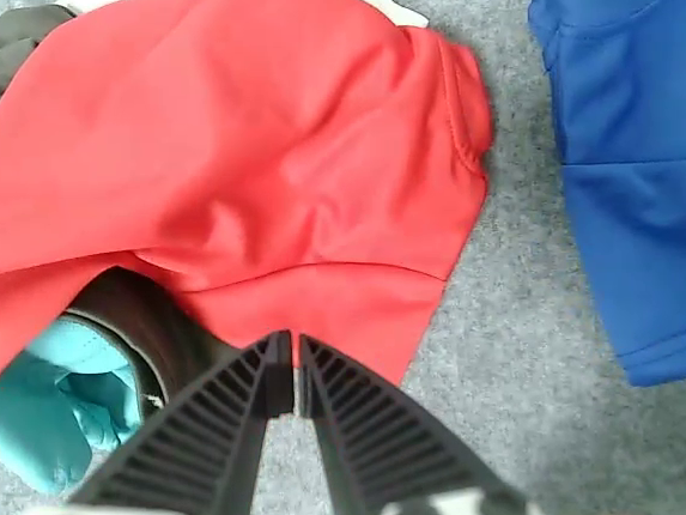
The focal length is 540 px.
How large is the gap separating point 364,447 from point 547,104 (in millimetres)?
190

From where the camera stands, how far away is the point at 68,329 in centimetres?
17.8

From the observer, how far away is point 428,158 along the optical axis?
0.216 meters

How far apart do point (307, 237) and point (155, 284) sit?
0.203 feet

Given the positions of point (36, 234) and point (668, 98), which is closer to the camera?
point (36, 234)

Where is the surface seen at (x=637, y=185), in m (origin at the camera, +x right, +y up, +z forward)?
(0.118, 0.029, 0.226)

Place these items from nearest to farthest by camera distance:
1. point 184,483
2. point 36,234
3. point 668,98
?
point 184,483
point 36,234
point 668,98

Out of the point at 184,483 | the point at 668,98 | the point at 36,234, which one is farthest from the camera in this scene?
the point at 668,98

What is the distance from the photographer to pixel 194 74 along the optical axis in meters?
0.188

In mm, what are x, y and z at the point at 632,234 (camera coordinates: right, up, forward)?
(117, 10, 227)

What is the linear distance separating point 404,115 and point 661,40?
10.8 centimetres

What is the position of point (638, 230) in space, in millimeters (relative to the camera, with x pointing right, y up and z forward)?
(119, 11, 226)

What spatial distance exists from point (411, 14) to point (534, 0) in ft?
0.165

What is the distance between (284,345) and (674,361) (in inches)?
6.91

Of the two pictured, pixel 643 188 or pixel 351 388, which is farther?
pixel 643 188

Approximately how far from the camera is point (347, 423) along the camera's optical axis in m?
0.100

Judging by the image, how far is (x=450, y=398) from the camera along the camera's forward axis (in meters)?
0.241

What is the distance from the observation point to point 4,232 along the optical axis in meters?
0.163

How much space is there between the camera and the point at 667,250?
8.86 inches

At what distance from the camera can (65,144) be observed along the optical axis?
0.195 m

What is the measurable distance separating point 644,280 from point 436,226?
0.282 ft

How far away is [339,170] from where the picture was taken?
21.1cm

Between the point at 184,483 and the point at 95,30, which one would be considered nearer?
the point at 184,483
